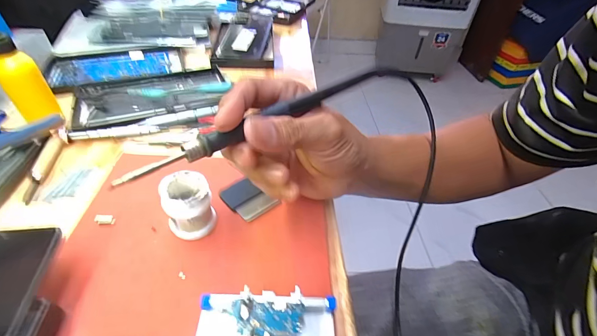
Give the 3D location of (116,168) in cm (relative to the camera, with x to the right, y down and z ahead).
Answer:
(-17.0, 0.0, 28.0)

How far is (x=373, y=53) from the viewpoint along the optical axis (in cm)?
211.1

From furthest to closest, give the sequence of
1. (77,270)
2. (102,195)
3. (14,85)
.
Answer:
(14,85) → (102,195) → (77,270)

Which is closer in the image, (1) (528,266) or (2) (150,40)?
(1) (528,266)

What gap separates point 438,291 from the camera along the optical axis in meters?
0.341

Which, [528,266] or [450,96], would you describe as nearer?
[528,266]

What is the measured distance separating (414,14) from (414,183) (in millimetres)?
1579

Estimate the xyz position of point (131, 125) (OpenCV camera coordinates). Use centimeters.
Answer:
(-17.8, -4.5, 32.0)

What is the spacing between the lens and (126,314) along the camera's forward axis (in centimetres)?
18.4

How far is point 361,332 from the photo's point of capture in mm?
308

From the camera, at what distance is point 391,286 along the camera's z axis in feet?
1.135

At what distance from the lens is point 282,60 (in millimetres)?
998

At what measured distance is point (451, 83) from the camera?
2.009m

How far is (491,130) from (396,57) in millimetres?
1539

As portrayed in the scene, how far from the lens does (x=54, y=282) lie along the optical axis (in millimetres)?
193

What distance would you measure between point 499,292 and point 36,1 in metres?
0.733

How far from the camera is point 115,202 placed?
24.7cm

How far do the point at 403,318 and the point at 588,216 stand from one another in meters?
0.258

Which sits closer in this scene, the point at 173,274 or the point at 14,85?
the point at 173,274

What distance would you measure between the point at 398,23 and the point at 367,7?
0.259 m

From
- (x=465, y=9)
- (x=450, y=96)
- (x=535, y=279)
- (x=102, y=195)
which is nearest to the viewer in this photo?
(x=102, y=195)

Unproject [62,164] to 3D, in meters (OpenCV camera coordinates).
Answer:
(-0.225, -0.004, 0.285)

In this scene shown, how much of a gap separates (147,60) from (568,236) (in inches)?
23.65
